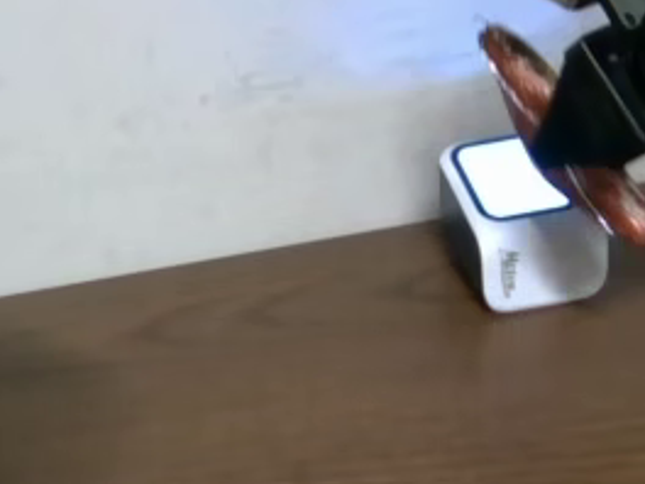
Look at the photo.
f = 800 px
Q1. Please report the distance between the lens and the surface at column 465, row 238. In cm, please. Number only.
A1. 60.3

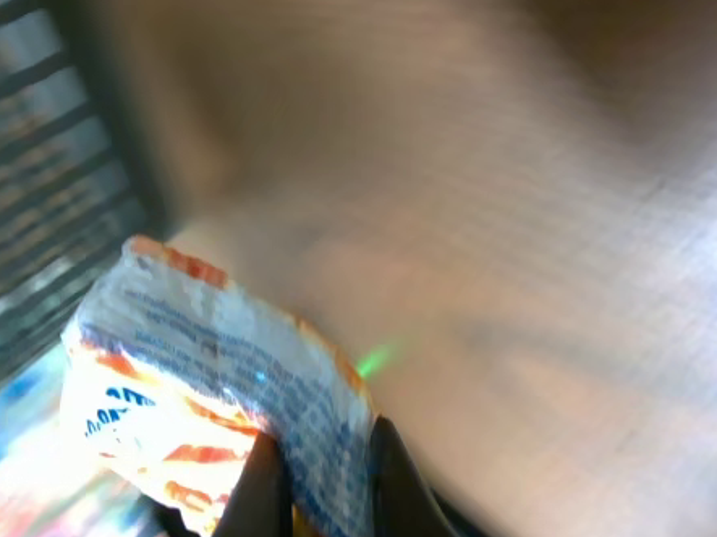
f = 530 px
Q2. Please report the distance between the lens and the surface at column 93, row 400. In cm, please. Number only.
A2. 10.1

